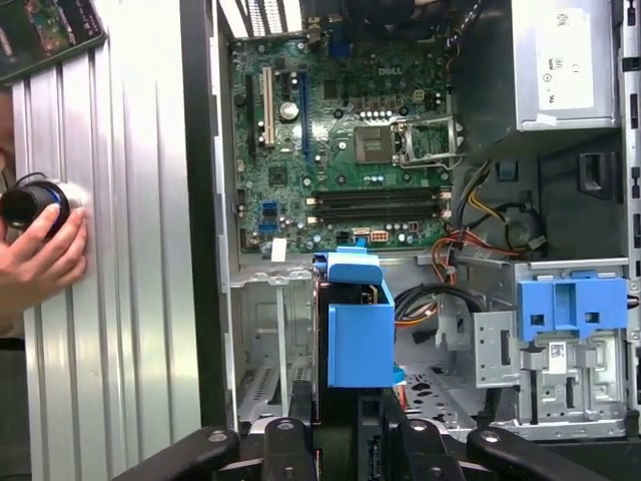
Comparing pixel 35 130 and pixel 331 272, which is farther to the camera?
pixel 35 130

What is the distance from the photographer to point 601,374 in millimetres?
311

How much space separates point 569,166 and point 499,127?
0.114 metres

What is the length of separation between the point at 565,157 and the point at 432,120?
0.142 m

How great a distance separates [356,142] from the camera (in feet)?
1.475

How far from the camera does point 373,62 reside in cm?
44.6

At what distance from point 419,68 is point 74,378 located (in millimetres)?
550

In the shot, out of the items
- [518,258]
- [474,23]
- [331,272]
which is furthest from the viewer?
[518,258]

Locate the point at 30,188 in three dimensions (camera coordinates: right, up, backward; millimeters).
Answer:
(-319, 63, -431)

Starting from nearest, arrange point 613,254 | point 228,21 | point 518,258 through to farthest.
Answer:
point 613,254 < point 228,21 < point 518,258

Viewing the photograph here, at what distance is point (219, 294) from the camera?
0.305 meters

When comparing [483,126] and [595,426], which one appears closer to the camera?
[595,426]

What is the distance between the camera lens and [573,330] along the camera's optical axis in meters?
0.306

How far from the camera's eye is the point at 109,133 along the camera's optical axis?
0.471 m

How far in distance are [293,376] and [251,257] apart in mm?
142

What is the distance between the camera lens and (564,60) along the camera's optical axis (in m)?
0.309

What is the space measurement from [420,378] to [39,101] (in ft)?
1.826

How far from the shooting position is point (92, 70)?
0.473 metres

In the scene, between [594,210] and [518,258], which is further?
[518,258]

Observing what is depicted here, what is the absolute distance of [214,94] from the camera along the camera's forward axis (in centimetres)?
30.2

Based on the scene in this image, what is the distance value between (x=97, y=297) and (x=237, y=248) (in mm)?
185

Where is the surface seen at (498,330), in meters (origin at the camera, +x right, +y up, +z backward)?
(0.140, -0.066, -0.311)

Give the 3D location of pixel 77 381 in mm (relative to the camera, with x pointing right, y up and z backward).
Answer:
(-296, -165, -477)
